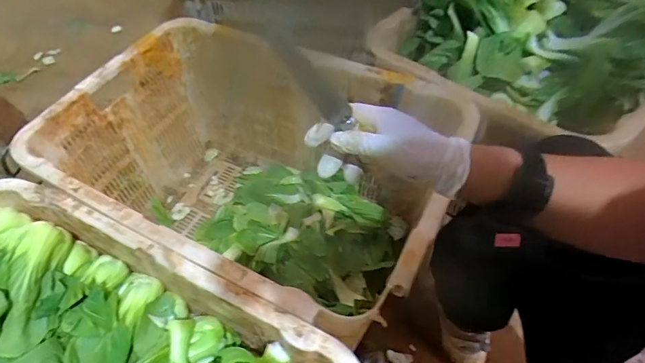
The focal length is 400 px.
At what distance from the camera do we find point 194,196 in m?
0.971

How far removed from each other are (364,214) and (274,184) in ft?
0.760

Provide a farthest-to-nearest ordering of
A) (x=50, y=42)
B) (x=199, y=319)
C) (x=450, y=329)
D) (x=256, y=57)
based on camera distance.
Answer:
(x=50, y=42), (x=256, y=57), (x=450, y=329), (x=199, y=319)

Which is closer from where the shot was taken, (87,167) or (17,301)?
(17,301)

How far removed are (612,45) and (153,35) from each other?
33.76 inches

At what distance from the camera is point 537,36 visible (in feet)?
2.534

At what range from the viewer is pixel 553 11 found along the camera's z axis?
0.784 m

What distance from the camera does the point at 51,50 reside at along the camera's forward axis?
1.346 m

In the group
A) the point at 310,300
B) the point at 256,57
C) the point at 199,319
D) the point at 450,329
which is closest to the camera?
the point at 310,300

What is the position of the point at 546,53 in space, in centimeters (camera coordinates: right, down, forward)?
(38.7, -22.2, 75.6)

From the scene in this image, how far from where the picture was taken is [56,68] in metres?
1.339

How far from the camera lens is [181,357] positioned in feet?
1.698

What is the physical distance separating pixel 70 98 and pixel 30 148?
0.120 metres

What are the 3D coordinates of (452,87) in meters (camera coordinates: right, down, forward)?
(0.214, -0.157, 0.703)

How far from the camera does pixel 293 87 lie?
0.870 meters

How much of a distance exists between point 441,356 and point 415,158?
542 mm

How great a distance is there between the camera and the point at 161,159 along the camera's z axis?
93.4 cm

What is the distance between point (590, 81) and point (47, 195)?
90.6 cm

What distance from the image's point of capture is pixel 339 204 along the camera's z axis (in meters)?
0.877

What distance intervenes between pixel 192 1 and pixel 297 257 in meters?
0.683

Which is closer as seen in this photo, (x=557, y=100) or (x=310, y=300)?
(x=310, y=300)

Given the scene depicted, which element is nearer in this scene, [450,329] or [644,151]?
[450,329]

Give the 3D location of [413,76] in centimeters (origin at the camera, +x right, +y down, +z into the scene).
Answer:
(14.9, -17.5, 69.7)
